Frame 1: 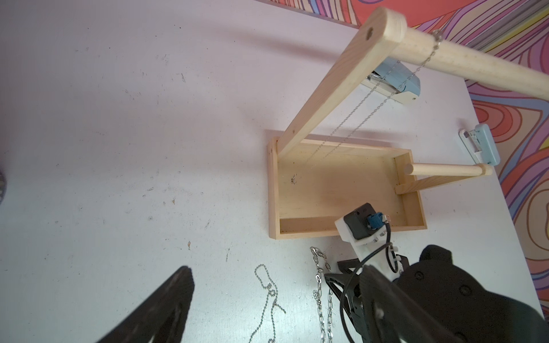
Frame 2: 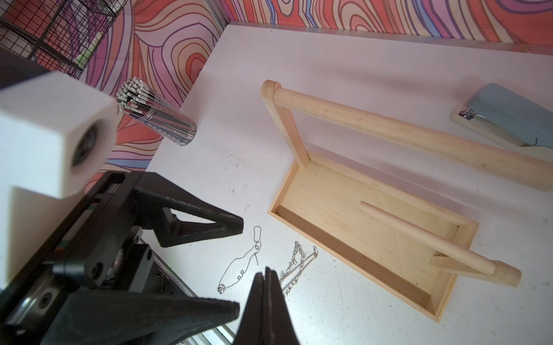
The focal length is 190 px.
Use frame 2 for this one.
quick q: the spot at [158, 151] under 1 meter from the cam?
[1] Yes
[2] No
1
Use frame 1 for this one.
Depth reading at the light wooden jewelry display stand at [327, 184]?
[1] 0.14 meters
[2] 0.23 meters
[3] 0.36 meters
3
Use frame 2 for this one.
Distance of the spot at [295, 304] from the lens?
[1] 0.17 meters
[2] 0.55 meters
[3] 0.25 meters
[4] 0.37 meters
4
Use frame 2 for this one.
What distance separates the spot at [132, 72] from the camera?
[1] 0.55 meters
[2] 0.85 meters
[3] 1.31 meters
1
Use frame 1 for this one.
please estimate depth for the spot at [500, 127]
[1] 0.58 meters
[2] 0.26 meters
1
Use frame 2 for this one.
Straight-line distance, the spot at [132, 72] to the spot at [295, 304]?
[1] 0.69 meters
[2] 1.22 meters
1
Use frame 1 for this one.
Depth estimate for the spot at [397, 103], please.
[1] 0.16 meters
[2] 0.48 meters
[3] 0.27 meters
2
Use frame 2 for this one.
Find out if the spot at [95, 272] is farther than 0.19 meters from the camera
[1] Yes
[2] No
2
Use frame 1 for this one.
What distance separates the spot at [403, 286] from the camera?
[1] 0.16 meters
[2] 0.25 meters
1
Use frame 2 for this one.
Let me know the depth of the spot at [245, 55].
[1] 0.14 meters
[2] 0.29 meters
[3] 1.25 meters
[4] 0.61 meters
4
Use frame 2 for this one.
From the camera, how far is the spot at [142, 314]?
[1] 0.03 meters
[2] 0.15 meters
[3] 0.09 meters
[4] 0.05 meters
3
